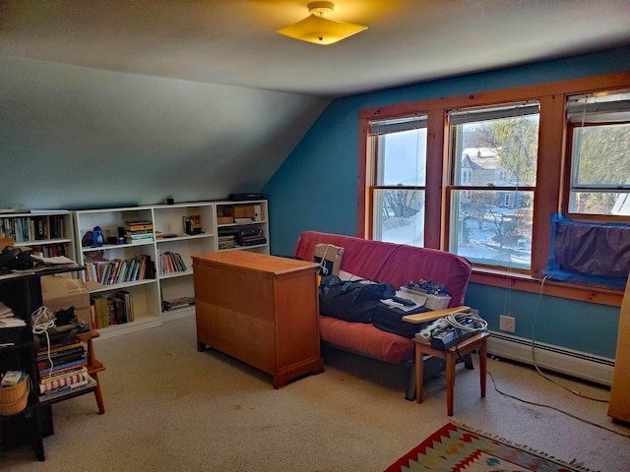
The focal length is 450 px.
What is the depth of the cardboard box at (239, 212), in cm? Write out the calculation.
Endpoints: (222, 210), (255, 212)
True size: about 38.1 cm
Apparent size = sqrt((255 - 222)^2 + (212 - 210)^2) = 33 px
Distance from the camera = focal length * true size / apparent size = 450 * 38.1 / 33 = 519.5 cm
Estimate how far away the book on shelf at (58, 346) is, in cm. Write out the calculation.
Endpoints: (36, 347), (81, 343)
True size: about 25.5 cm
Apparent size = sqrt((81 - 36)^2 + (347 - 343)^2) = 45 px
Distance from the camera = focal length * true size / apparent size = 450 * 25.5 / 45 = 255.0 cm
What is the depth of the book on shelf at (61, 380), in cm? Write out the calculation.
Endpoints: (39, 388), (88, 374)
True size: about 27.6 cm
Apparent size = sqrt((88 - 39)^2 + (388 - 374)^2) = 51 px
Distance from the camera = focal length * true size / apparent size = 450 * 27.6 / 51 = 243.5 cm
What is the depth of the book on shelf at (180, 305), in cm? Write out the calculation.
Endpoints: (162, 306), (194, 300)
True size: about 34.6 cm
Apparent size = sqrt((194 - 162)^2 + (306 - 300)^2) = 33 px
Distance from the camera = focal length * true size / apparent size = 450 * 34.6 / 33 = 471.8 cm
